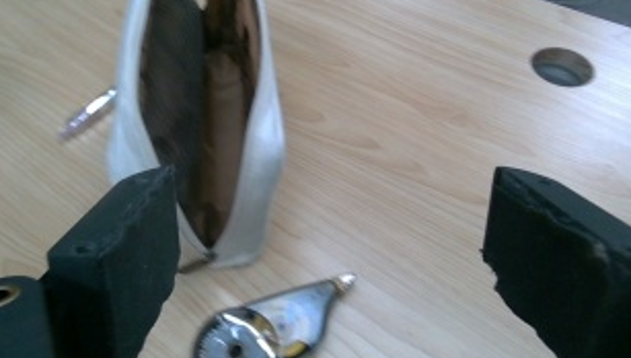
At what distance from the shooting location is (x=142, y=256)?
75 millimetres

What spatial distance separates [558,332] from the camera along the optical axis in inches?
3.04

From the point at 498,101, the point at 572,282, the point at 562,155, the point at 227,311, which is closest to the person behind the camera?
the point at 572,282

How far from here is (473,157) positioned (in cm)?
32.9

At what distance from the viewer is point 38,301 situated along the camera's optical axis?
59mm

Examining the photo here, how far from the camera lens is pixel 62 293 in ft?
0.210

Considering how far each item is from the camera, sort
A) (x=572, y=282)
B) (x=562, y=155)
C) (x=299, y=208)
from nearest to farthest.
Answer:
(x=572, y=282) < (x=299, y=208) < (x=562, y=155)

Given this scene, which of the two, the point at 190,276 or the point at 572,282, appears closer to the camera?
the point at 572,282

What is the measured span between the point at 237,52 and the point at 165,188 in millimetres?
323

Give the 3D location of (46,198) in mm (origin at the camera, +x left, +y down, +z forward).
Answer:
(194, 14, 313)

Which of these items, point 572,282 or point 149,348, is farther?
point 149,348

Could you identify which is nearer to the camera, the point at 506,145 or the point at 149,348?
the point at 149,348

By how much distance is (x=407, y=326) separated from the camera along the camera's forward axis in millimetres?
261

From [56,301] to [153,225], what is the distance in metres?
0.020

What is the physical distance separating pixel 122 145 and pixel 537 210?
0.183m

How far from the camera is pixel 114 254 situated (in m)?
0.066

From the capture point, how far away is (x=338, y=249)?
11.36 inches

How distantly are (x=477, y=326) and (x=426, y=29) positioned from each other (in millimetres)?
269

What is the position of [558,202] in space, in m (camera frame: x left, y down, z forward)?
(-0.042, 0.004, 0.079)

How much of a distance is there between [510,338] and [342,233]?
113 mm

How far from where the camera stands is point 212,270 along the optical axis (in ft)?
0.922

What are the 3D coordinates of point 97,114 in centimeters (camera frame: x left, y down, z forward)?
(17.9, -5.3, 35.8)

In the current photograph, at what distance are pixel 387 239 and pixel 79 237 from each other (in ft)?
0.794
